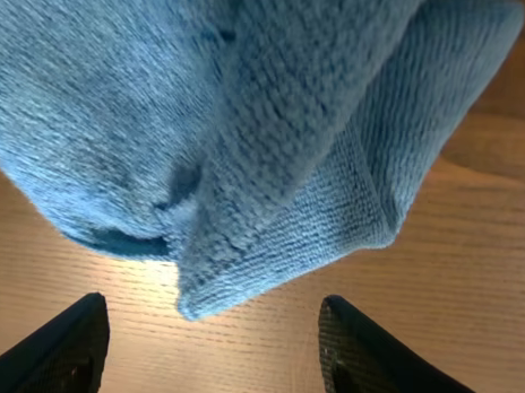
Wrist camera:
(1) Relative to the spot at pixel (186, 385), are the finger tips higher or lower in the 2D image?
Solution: higher
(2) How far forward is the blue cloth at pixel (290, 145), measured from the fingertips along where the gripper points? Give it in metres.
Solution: 0.03 metres
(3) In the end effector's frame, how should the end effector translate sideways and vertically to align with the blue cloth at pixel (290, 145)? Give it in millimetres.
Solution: right by 23 millimetres; up by 38 millimetres
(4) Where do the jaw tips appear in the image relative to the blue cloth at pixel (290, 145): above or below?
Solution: below
